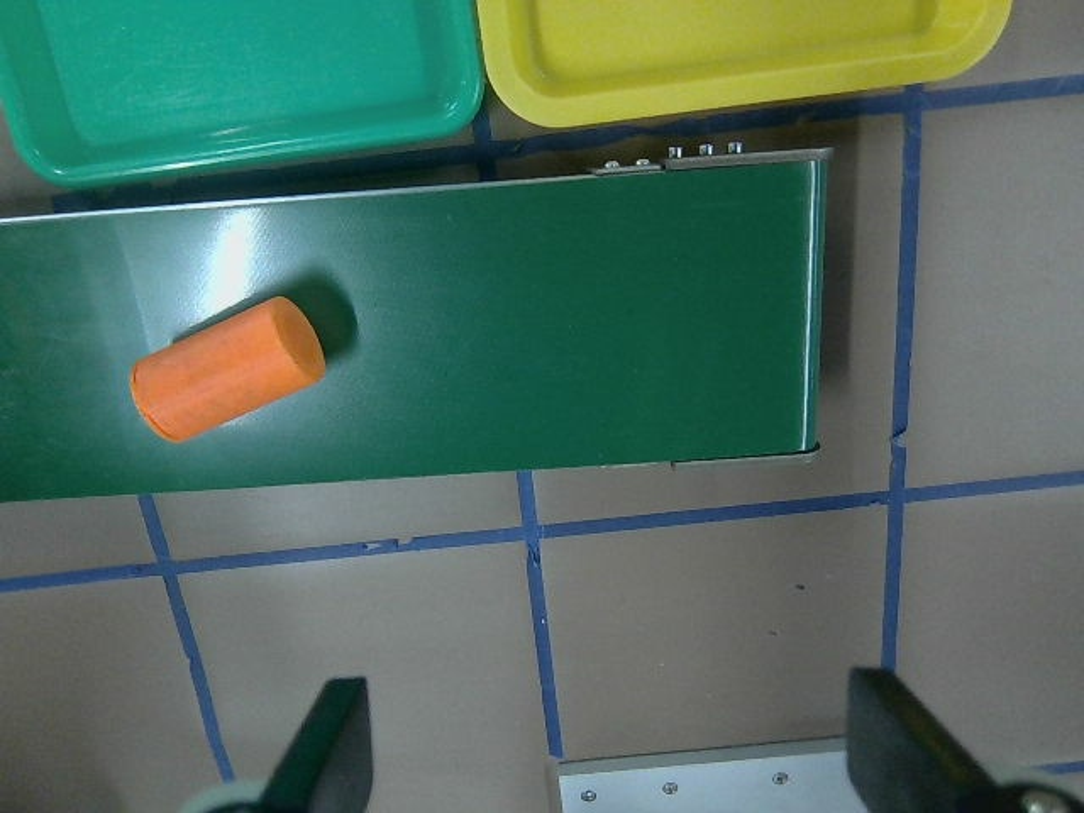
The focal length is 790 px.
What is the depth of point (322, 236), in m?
0.39
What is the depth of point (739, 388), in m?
0.41
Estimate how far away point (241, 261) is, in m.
0.39
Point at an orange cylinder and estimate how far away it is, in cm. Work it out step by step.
Location: (261, 354)
Edges: (139, 409), (314, 331)
Size in pixels = sqrt((314 - 139)^2 + (409 - 331)^2) = 192 px
Actual size ≈ 9.3 cm
Distance = focal length * actual size / size in pixels = 790 * 9.3 / 192 = 38.3 cm
